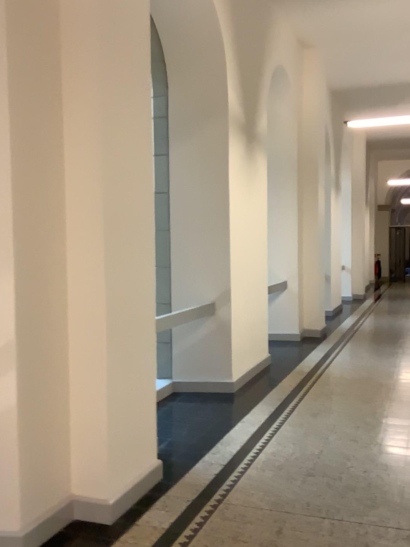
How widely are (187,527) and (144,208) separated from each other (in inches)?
73.8

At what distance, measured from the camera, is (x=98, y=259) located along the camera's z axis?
3408mm

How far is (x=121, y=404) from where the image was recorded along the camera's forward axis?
11.7ft

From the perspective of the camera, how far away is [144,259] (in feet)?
12.6

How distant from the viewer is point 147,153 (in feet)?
12.8

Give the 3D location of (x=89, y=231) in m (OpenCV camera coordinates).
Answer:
(-0.64, -0.24, 3.41)

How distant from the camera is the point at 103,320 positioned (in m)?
3.42

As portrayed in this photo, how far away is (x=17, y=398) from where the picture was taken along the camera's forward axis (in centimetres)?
309

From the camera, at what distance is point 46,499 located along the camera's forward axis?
334 centimetres

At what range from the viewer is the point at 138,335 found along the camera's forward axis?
12.4ft

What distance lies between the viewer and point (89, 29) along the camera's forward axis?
334 cm

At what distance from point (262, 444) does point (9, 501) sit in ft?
6.99

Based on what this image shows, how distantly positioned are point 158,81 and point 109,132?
2.58 ft

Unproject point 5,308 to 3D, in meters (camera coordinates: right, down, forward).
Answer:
(-0.99, 0.18, 3.08)

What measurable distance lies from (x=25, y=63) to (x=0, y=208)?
76 centimetres

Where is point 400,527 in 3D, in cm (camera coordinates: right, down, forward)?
(106, 138, 332)

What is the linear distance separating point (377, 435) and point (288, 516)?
1.61 meters

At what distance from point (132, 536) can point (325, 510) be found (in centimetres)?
112
